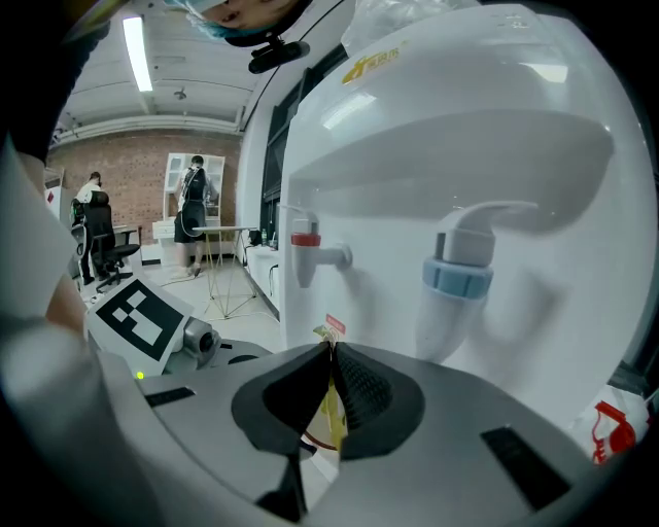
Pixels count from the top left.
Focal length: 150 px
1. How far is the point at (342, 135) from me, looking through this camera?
100 millimeters.
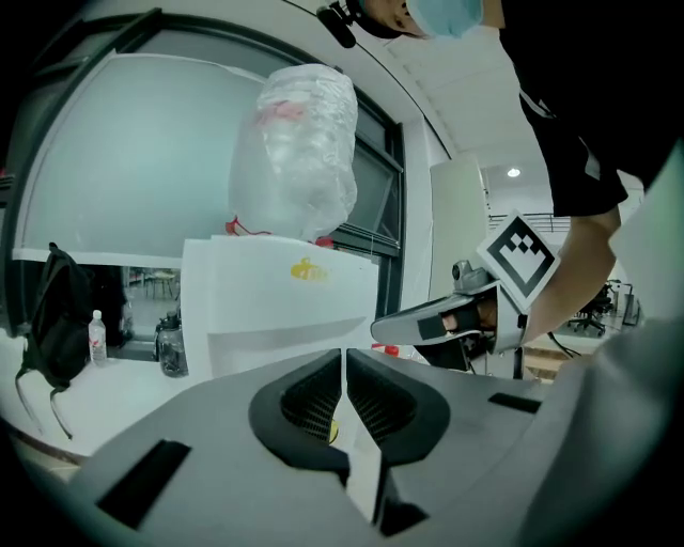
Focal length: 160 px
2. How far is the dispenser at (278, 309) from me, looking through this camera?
195 millimeters.
